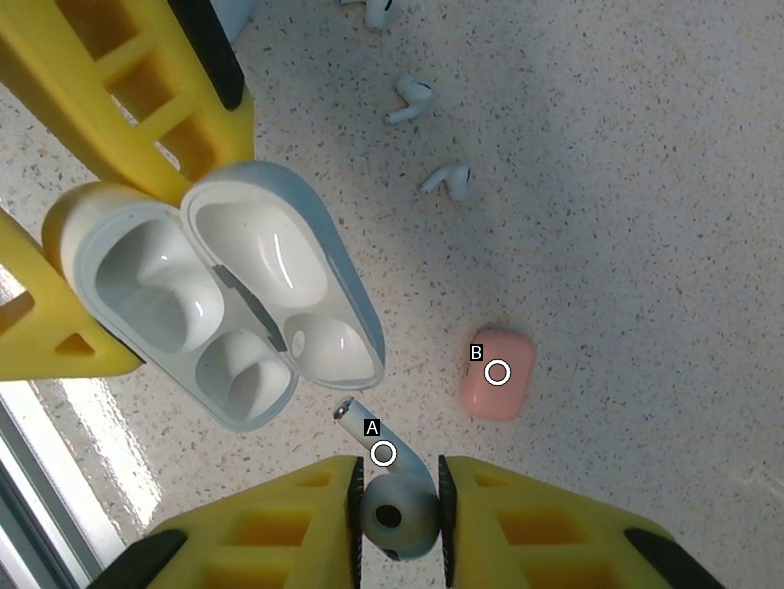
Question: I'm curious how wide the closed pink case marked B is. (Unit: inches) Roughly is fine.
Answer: 2 in

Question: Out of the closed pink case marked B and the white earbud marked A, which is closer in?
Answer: the white earbud

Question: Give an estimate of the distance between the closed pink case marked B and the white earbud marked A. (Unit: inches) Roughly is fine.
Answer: 9 in

